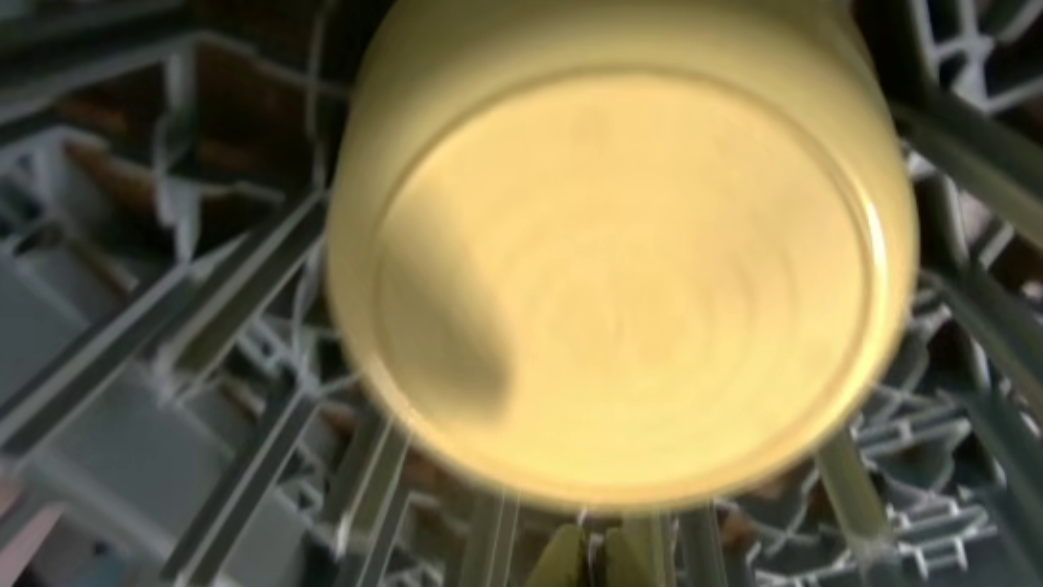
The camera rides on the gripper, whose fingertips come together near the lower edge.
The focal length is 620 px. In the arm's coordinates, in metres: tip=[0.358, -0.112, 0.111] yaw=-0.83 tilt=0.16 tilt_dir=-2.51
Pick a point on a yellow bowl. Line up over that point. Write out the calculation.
Yellow bowl: at (622, 238)
Going straight down, the gripper lands at: (583, 439)
Gap right in the image ≈ 0.006 m
Gap up in the image ≈ 0.042 m
Image right, in the arm's axes = (cos(yaw), sin(yaw)) = (cos(-0.83), sin(-0.83)) = (0.675, -0.738)
Image up, in the arm's axes = (-sin(yaw), cos(yaw)) = (0.738, 0.675)
Move = gap right × image right + gap up × image up = 0.006 × (0.675, -0.738) + 0.042 × (0.738, 0.675) = (0.035, 0.024) m
Target = tip + move = (0.358, -0.112) + (0.035, 0.024) = (0.393, -0.088) m
Length of the move = √(0.035² + 0.024²) = 0.042 m
Lined up to begin with (within 0.02 m)? 0.042 ≥ 0.02, so no
